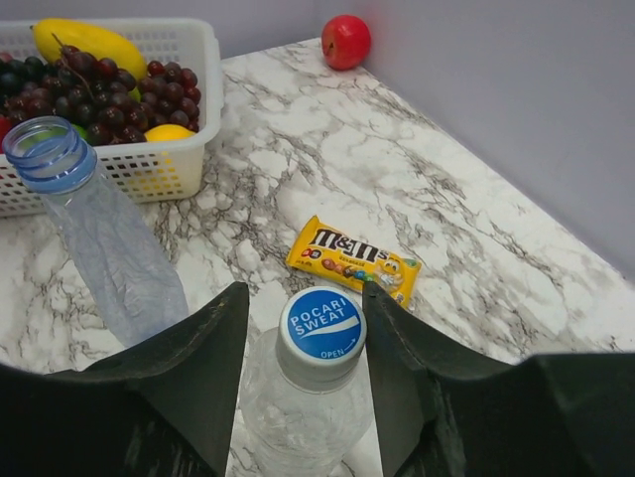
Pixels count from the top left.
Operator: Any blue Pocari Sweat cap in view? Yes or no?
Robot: yes
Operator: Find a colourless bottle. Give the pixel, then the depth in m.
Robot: (308, 412), 0.145m
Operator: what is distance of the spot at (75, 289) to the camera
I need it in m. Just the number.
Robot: 0.366
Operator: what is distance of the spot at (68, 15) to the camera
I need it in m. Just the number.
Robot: 0.522
